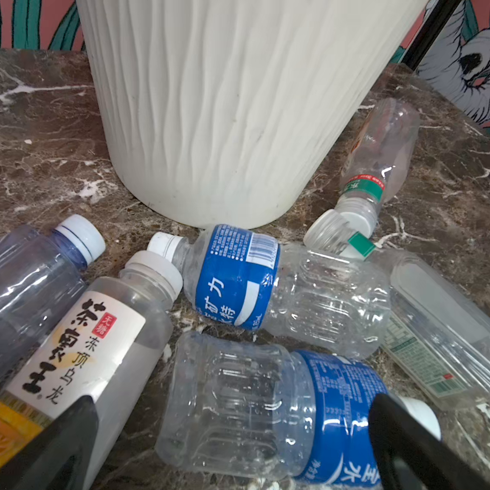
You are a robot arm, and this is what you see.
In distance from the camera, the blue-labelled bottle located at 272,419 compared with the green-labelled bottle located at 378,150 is closer.
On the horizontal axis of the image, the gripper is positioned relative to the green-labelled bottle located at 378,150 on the left.
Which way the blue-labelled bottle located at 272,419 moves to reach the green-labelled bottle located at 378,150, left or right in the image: right.
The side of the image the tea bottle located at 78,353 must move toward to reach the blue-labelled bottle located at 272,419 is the right.
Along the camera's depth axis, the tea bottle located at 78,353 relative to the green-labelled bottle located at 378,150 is closer.
